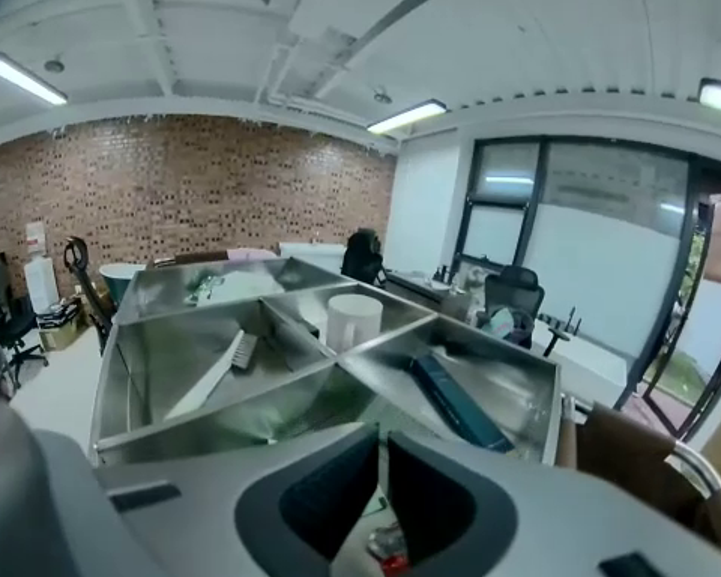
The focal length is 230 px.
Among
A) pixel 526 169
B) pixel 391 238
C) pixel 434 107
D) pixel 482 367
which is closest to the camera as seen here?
pixel 482 367

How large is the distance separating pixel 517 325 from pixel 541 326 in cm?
110.1

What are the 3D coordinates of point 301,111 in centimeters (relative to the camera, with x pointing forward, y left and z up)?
(271.1, 84.0, 240.2)

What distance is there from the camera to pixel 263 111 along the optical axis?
8.185ft

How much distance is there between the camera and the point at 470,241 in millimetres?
2945

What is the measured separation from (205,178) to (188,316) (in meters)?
3.365

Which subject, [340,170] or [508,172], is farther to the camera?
[340,170]

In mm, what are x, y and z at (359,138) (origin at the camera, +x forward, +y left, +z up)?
(3185, 47, 2270)

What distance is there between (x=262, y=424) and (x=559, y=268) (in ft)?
9.507

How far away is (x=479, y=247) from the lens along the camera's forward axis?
283.0 cm

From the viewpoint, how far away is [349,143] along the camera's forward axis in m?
3.329

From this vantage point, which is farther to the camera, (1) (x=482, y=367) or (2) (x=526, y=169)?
(2) (x=526, y=169)

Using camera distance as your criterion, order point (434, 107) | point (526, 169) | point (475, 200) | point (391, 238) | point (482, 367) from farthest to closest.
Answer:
point (391, 238) > point (475, 200) > point (526, 169) > point (434, 107) > point (482, 367)

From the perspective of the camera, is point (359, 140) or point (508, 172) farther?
point (359, 140)

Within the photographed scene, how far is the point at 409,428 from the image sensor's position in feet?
0.568

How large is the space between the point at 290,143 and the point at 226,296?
3417mm

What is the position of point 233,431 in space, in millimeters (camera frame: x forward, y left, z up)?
(162, 112, -120)

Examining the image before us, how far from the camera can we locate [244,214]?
3055 mm

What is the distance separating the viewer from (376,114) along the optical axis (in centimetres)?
291.3

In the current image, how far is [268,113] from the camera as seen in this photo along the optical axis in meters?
2.545

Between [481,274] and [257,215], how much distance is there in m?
3.230

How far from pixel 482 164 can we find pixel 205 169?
3.710 m

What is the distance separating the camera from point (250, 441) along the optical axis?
177 mm
